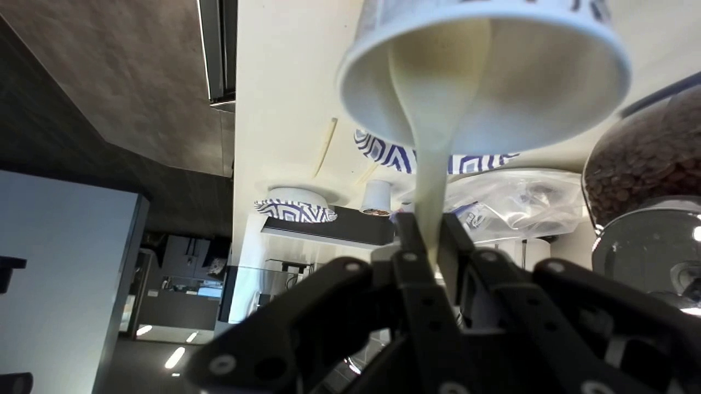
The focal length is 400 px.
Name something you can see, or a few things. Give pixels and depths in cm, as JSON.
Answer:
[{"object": "spoon", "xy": [432, 131], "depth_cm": 16.6}]

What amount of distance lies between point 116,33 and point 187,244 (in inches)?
229.76

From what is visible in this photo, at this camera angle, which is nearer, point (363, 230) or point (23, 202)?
point (363, 230)

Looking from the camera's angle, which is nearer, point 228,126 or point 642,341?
point 642,341

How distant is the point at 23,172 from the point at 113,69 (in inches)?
136.00

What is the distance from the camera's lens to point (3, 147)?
13.677 feet

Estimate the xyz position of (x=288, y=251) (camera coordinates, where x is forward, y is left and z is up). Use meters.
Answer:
(2.255, 0.367, -0.297)

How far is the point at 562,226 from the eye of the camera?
0.451 meters

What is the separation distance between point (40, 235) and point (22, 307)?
2.524 ft

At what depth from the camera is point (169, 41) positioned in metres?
1.900

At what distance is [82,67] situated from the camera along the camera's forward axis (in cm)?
228.1

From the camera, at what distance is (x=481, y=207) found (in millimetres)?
450

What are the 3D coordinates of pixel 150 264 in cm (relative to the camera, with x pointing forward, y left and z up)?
(689.4, 348.8, -112.5)

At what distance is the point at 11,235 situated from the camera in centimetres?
434.2

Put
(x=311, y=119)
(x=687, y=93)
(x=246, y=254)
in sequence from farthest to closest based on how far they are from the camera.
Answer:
(x=246, y=254) > (x=311, y=119) > (x=687, y=93)

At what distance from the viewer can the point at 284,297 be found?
105 mm

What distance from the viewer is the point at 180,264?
7.056 meters

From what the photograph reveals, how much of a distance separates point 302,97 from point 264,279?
3.367 meters
